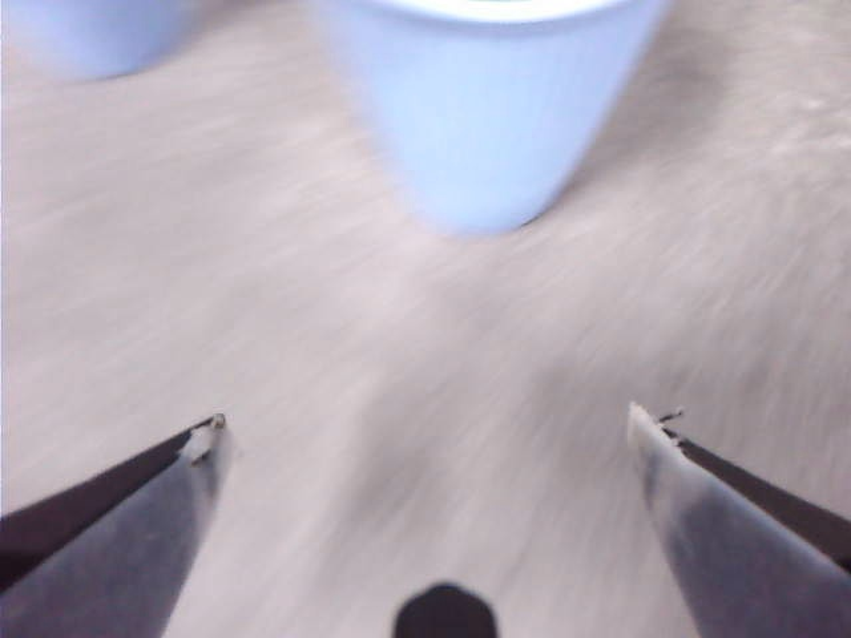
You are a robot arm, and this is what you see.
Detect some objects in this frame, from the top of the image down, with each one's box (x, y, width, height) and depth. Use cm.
1. light blue cup: [312, 0, 356, 233], 11.5 cm
2. light blue cup: [3, 0, 187, 80], 19.8 cm

